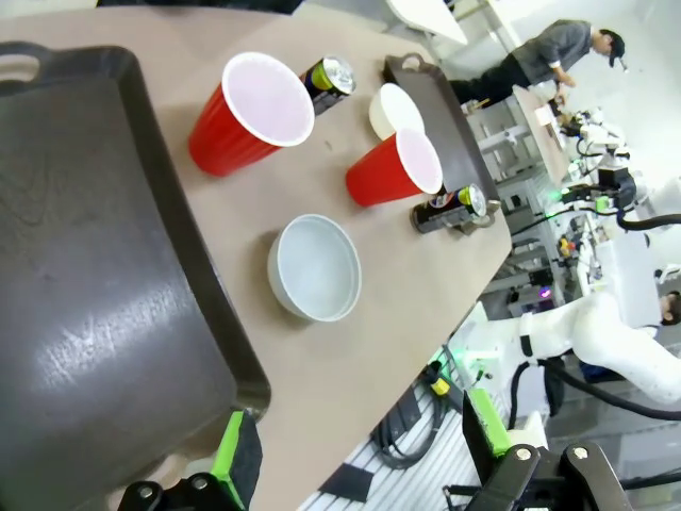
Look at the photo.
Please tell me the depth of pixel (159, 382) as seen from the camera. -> 30.8 cm
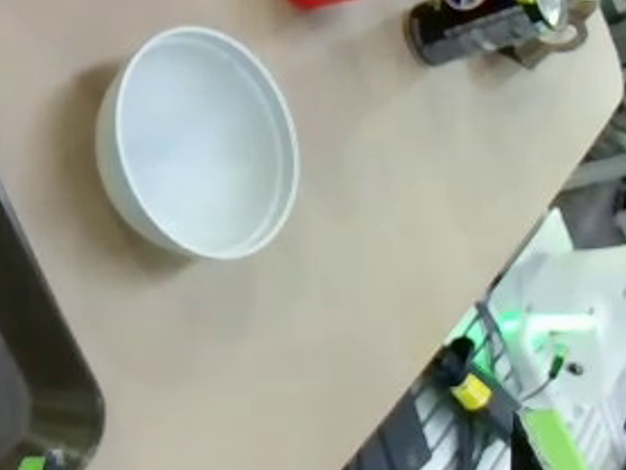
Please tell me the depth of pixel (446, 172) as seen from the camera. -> 62.5 cm
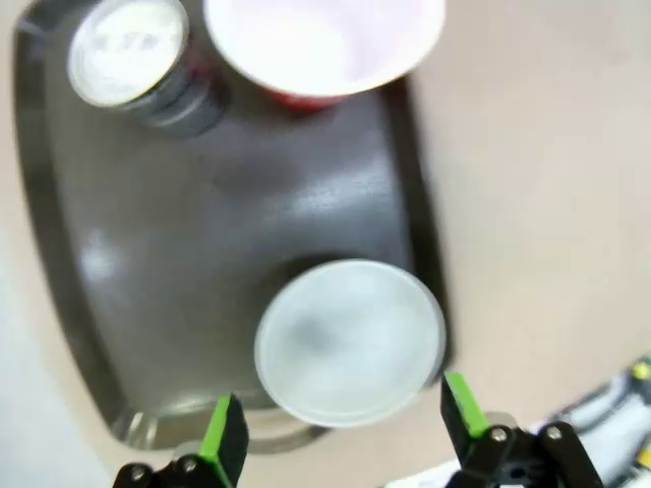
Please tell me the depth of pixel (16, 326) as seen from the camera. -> 24.2 cm
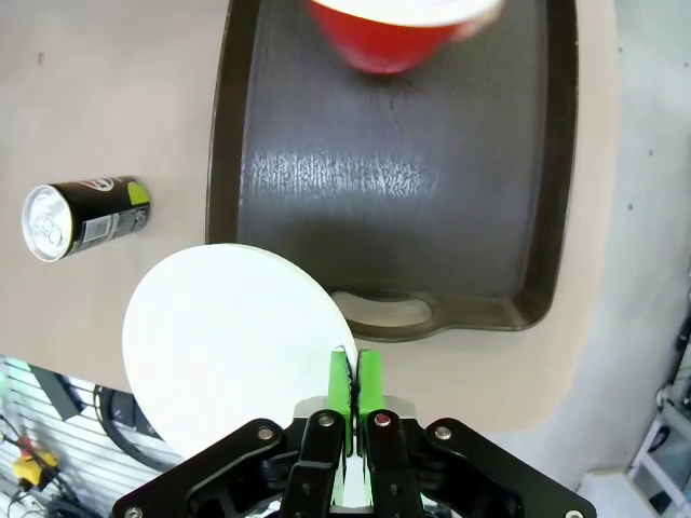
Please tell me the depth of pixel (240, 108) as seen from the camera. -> 28.8 cm
